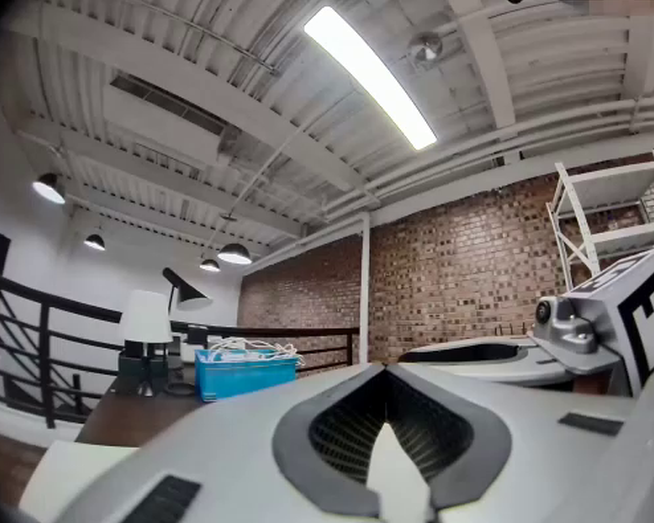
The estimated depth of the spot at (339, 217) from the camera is 3.1 metres.
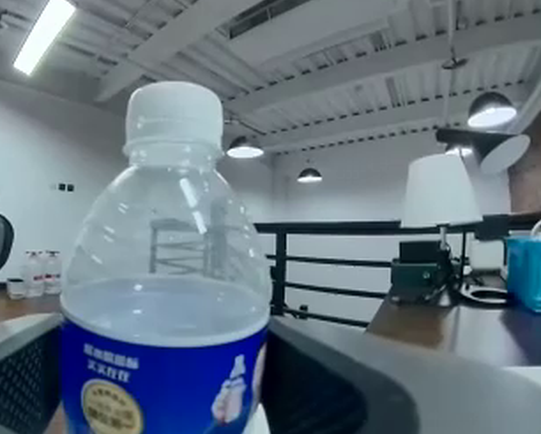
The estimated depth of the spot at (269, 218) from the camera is 6.3 metres.
